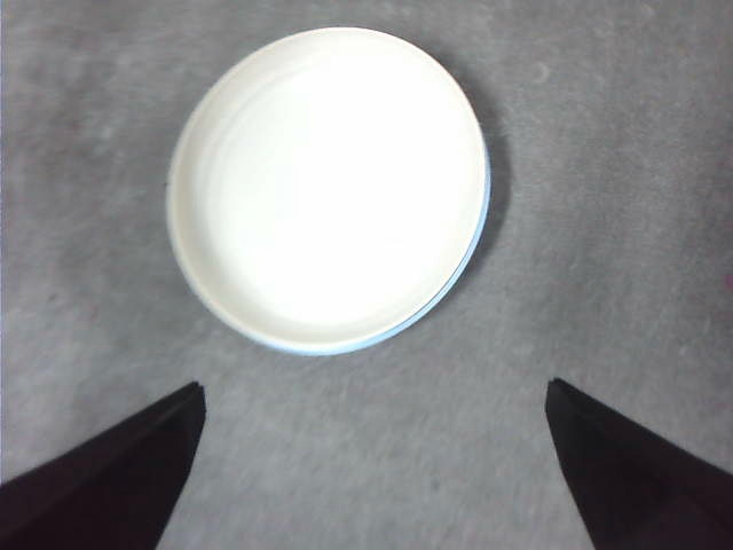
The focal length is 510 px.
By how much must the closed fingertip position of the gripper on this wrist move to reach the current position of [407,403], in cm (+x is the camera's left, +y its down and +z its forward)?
(-1.8, 4.8, 18.2)

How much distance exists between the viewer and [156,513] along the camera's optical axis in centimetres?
10.1

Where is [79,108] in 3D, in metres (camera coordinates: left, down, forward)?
(0.244, -0.136, 0.428)

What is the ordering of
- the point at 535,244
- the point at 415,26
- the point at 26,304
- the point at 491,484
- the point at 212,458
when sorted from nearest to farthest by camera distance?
the point at 491,484 < the point at 535,244 < the point at 212,458 < the point at 415,26 < the point at 26,304

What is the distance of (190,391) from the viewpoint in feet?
0.381

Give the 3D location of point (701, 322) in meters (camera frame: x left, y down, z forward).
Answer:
(-0.172, 0.026, 0.275)

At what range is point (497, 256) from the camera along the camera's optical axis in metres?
0.311

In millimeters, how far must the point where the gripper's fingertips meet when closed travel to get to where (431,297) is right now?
174

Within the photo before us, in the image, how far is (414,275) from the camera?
1.036 feet

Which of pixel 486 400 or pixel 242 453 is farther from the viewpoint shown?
pixel 242 453

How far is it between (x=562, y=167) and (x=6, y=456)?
43.1 centimetres

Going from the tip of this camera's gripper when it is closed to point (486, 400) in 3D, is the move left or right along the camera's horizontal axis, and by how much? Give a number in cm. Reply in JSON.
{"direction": "right", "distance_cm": 6.2}

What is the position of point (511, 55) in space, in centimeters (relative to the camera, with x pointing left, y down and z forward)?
(-8.9, -14.3, 34.0)

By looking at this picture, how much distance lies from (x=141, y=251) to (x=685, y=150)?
14.28 inches

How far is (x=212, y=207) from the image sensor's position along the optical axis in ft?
1.190

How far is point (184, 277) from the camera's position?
366 mm

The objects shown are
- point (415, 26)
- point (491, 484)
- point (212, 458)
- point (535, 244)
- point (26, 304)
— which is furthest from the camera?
point (26, 304)

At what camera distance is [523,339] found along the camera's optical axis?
0.971 feet

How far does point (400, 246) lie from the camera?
0.324 m

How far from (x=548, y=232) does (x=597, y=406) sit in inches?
8.48

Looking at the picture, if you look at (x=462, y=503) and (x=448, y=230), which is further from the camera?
(x=448, y=230)

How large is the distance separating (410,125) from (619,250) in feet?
0.491

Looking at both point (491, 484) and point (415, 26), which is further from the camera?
point (415, 26)

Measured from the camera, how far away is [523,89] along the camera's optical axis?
33.2 centimetres

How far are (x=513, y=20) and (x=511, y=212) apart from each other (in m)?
0.136

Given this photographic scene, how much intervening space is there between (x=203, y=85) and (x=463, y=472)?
0.335 metres

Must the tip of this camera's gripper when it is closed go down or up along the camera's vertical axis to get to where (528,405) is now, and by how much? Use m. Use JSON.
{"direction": "down", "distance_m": 0.043}
